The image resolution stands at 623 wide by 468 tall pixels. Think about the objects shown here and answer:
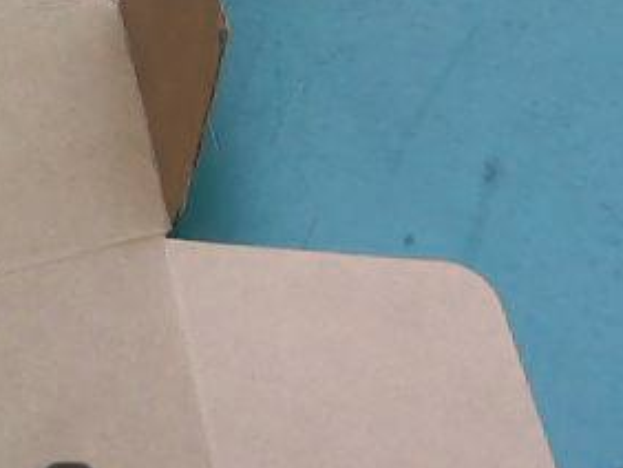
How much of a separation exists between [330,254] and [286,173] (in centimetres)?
3.3

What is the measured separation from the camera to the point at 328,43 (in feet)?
1.256

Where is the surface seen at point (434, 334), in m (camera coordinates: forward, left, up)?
(0.339, -0.038, -0.031)

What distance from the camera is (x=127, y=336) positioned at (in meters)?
0.338

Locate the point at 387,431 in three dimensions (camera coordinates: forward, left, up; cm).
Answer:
(32.7, -2.3, -6.0)

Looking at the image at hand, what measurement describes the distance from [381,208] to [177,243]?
6.7cm

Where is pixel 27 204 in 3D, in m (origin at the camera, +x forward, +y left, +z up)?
(0.355, 0.091, 0.010)

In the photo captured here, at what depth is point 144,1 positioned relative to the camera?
0.355m

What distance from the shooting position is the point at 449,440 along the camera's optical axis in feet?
1.069

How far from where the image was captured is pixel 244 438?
0.325m

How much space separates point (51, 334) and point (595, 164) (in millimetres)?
185

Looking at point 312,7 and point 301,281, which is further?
point 312,7

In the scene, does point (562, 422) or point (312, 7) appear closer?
point (562, 422)

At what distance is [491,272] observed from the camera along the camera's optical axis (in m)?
0.349

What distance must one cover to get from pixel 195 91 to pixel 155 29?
0.044 m

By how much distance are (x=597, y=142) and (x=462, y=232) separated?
0.058 m

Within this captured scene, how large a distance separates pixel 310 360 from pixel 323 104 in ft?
0.300

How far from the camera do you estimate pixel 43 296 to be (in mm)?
343

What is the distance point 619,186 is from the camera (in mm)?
360

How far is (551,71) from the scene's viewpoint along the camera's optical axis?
378 mm
